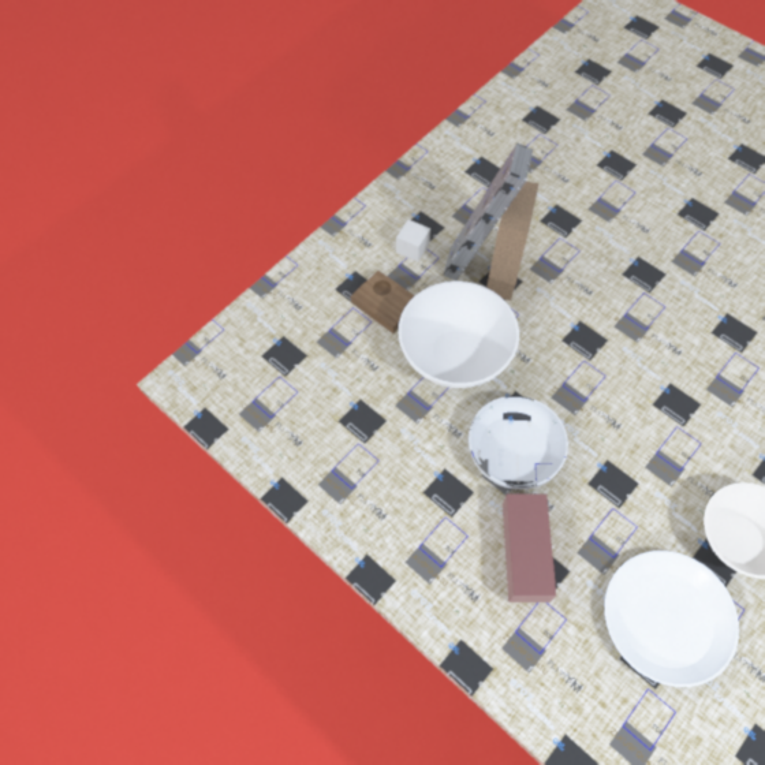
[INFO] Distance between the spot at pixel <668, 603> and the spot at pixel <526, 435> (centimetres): 26.4cm
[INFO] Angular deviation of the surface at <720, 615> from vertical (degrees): 50°
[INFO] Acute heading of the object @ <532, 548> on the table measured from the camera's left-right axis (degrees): 89°
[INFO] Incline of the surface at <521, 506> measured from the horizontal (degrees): 0°
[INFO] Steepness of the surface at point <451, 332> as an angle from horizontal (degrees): 5°
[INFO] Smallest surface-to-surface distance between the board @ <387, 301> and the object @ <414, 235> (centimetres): 5.2cm
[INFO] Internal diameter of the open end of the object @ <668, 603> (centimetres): 14.8cm
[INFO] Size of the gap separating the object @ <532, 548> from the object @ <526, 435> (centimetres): 1.1cm
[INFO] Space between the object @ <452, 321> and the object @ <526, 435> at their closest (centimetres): 2.6cm
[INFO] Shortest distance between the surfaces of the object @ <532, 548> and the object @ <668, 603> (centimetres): 6.1cm
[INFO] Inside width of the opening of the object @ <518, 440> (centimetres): 12.2cm
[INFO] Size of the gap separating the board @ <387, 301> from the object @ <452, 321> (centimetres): 2.0cm
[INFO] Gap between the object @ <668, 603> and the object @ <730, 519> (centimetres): 1.9cm
